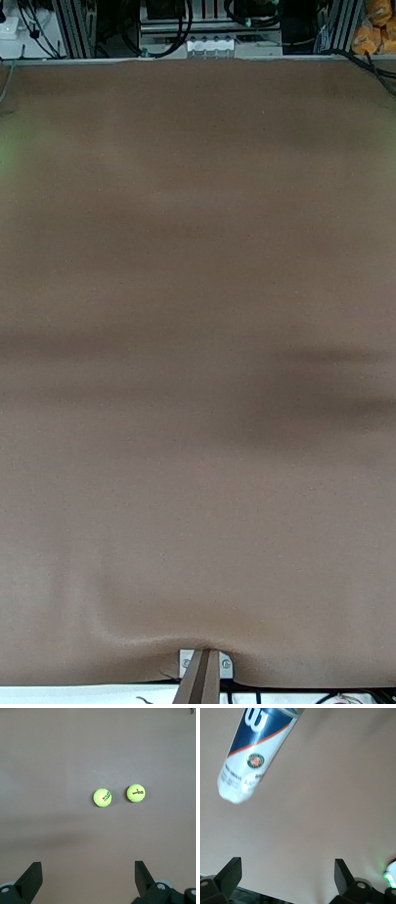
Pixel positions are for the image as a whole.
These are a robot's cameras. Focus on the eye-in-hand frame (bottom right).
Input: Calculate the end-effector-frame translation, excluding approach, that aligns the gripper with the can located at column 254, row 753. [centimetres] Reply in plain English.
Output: Roughly 5.9cm to the left and 14.0cm up.
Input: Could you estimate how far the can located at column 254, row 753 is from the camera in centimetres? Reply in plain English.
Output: I'd say 25.0cm.
